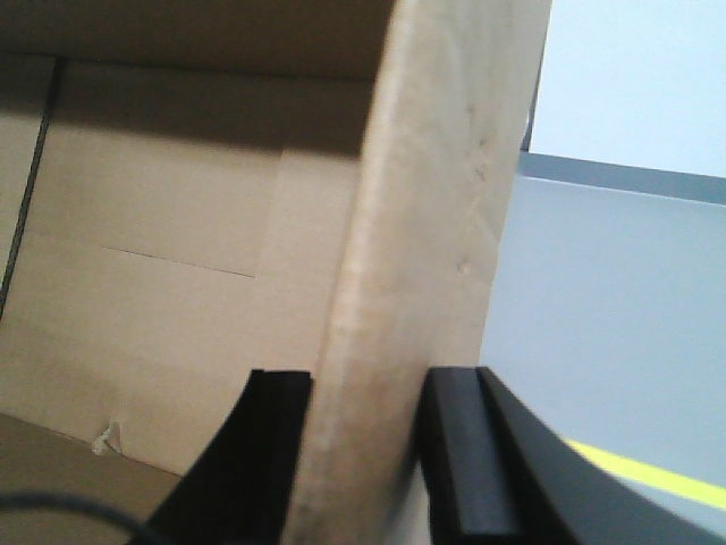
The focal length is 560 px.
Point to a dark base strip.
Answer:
(624, 176)

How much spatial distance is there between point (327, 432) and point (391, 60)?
0.058m

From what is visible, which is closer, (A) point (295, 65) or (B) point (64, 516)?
(B) point (64, 516)

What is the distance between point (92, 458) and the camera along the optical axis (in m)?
0.374

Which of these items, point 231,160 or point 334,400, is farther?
point 231,160

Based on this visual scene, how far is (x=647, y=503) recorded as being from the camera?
0.228 feet

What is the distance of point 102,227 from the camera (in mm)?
402

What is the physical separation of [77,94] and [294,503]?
0.424 meters

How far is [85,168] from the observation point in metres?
0.412

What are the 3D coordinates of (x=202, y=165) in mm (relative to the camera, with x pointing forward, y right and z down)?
(368, -104, -57)

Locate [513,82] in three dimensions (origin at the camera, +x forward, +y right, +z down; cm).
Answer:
(17.6, 4.7, -5.3)

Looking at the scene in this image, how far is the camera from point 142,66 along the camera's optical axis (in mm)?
412

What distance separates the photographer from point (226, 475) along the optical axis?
0.278ft

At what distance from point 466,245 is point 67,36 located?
0.350 meters

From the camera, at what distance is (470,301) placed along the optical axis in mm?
176

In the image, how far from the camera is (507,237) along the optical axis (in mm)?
538

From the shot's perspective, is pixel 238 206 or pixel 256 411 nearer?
pixel 256 411

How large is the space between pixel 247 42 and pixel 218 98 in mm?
62
